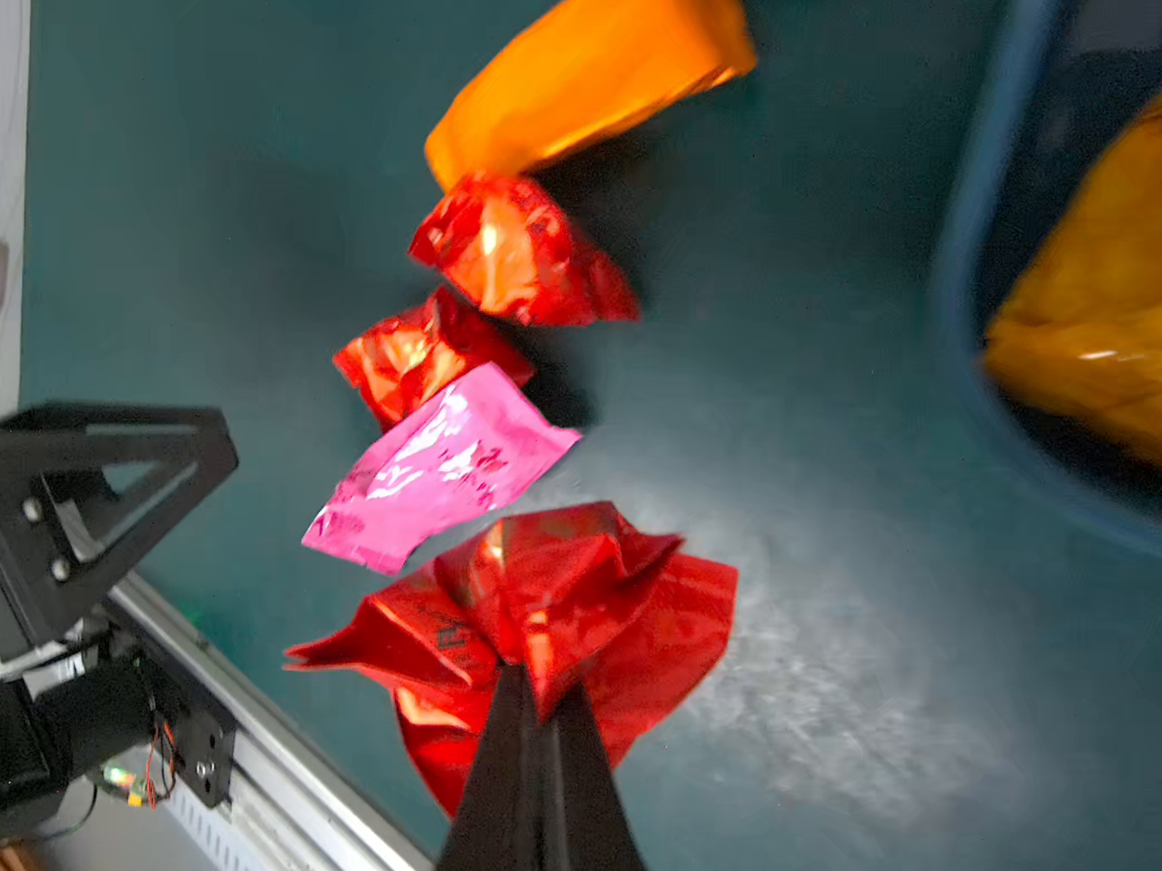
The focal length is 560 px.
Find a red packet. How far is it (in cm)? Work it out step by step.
Position in the image: (497, 236)
Endpoints: (445, 197), (605, 320)
Size in pixels = sqrt((605 - 445)**2 + (320 - 197)**2) = 202 px
True size ~ 7.5 cm
Depth = focal length * true size / size in pixels = 560 * 7.5 / 202 = 20.8 cm
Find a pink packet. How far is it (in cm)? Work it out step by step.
Position in the image: (463, 456)
Endpoints: (393, 428), (466, 520)
Size in pixels = sqrt((466 - 393)**2 + (520 - 428)**2) = 117 px
True size ~ 5.0 cm
Depth = focal length * true size / size in pixels = 560 * 5.0 / 117 = 23.9 cm
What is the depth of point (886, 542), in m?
0.193
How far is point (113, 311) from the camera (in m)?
0.447
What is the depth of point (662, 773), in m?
0.236
